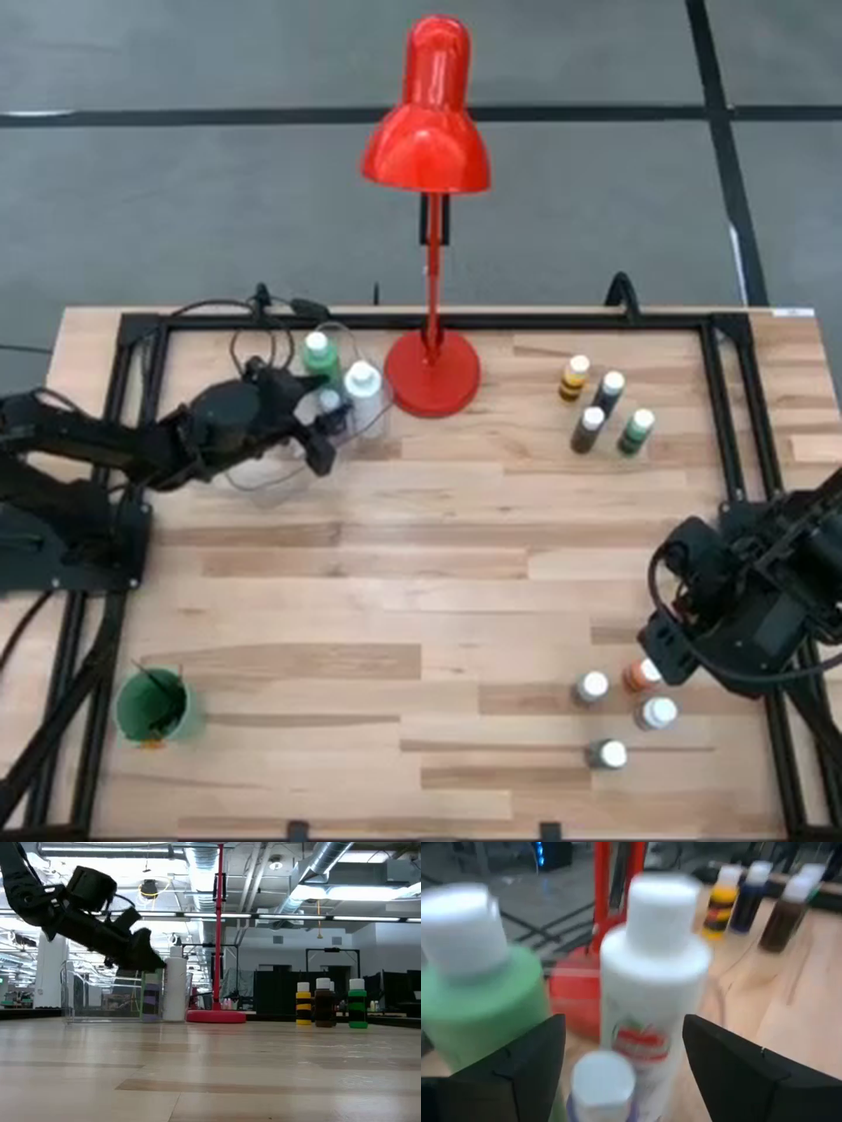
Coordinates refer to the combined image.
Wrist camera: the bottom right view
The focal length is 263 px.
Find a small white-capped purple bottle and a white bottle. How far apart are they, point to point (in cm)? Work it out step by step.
Small white-capped purple bottle: pixel (601, 1081), depth ~ 10.5 cm
White bottle: pixel (657, 969), depth ~ 10.1 cm
Difference in the image plane ~ 5.0 cm
Depth difference = 10.5 - 10.1 = 0.4 cm
Straight-line distance = sqrt(difference in the image plane**2 + depth difference**2) = sqrt(5.0**2 + 0.4**2) = 5.0 cm
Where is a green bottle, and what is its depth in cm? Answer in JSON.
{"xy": [475, 984], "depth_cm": 9.1}
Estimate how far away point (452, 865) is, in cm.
339.0
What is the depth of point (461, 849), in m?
3.225
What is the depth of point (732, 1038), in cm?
8.2
